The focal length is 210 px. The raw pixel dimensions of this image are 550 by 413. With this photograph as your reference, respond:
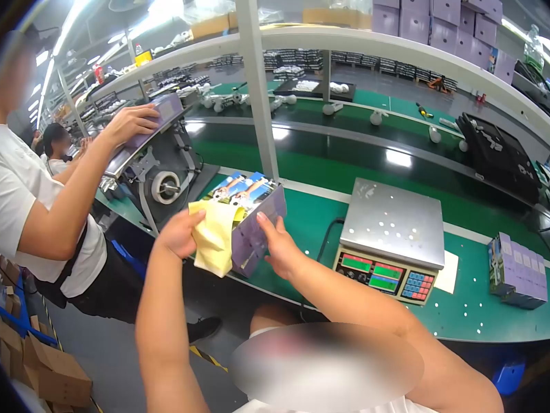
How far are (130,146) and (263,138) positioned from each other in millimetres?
377

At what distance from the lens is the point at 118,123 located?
36.8 centimetres

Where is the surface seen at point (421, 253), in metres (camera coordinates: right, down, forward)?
(0.334, 0.106, 0.392)

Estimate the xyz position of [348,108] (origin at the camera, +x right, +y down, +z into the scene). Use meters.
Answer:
(0.402, -0.554, 1.051)

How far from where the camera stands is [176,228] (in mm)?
378

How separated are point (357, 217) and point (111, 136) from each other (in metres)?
0.631

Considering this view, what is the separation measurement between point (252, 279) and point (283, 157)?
41.36 inches

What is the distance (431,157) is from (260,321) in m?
1.014

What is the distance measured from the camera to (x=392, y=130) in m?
0.932

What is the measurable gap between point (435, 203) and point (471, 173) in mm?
488

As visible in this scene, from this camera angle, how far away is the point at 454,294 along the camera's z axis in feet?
1.228

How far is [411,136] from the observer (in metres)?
0.898

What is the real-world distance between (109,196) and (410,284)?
119.7cm

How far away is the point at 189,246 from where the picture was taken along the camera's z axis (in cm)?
40.5

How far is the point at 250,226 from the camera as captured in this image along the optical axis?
42.9 cm

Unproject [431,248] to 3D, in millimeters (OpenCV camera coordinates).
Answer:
(366, 97, 391)

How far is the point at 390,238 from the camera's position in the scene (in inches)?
16.97

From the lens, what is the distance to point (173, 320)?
0.989ft
